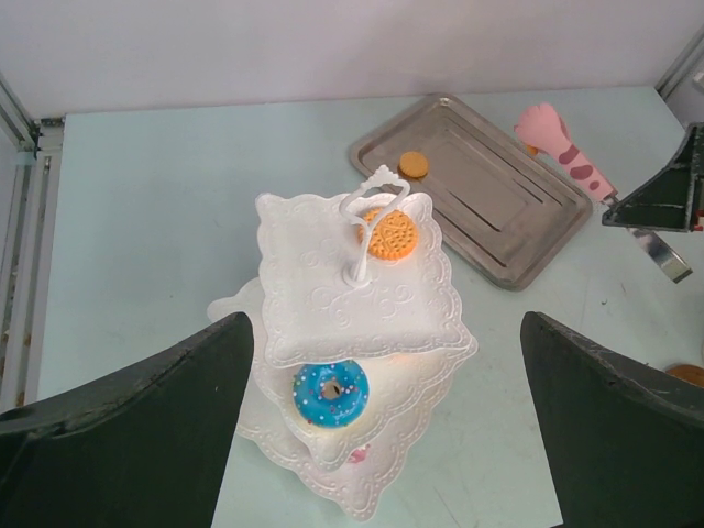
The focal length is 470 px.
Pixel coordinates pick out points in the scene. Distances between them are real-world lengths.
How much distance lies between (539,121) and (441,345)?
29.1 centimetres

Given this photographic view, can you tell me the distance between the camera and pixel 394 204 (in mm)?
371

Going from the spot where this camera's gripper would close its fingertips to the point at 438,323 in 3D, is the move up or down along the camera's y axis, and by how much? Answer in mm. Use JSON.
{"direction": "down", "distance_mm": 27}

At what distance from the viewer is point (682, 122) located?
93.4 centimetres

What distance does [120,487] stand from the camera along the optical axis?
0.259ft

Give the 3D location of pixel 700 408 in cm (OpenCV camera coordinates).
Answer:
(5.6, 2.3, 7.1)

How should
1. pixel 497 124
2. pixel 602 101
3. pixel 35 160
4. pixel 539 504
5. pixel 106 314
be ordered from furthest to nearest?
pixel 602 101
pixel 497 124
pixel 35 160
pixel 106 314
pixel 539 504

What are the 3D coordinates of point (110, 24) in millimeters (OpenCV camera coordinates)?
(-321, -320, 656)

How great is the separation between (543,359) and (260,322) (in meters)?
0.368

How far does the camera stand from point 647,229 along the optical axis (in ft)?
1.476

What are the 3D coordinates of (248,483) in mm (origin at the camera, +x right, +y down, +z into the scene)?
(-112, 238, 522)

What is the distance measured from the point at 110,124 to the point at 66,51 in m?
0.113

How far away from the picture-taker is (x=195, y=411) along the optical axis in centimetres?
10.8

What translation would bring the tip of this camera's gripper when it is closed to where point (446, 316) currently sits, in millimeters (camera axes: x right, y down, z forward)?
(62, 22, 207)

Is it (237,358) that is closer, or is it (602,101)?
(237,358)

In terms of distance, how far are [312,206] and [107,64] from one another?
51.2 cm

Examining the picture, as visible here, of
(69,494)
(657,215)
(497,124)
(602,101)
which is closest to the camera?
(69,494)

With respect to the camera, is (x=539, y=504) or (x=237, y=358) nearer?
(x=237, y=358)

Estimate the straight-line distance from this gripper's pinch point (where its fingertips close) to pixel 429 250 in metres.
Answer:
0.242

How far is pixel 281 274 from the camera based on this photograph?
0.360 meters

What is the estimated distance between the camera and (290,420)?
40.9 centimetres

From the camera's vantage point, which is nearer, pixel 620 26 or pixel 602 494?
pixel 602 494

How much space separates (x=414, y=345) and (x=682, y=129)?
0.885 meters

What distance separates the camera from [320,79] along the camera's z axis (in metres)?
0.793

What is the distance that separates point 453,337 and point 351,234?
0.112 metres

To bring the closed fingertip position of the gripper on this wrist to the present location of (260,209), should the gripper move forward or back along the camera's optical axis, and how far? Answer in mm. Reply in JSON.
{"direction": "forward", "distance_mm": 228}

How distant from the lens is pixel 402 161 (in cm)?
76.6
